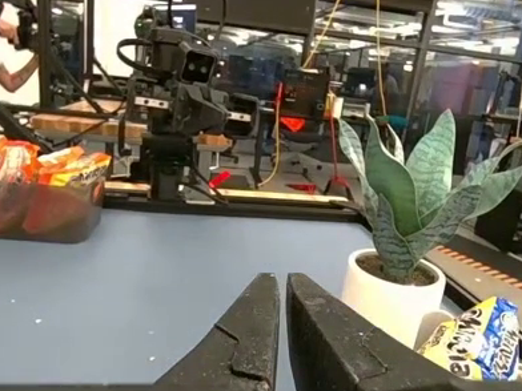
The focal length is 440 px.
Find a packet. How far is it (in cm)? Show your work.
Pixel: (472, 343)
Edge pixels: (428, 339), (518, 339)
Span in pixels = 518 - 428 = 90 px
Real span ≈ 5.9 cm
Distance from the camera = focal length * real span / span in pixels = 440 * 5.9 / 90 = 28.8 cm
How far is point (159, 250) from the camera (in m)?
0.553
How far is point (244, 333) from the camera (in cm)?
7.3
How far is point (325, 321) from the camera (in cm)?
7.8
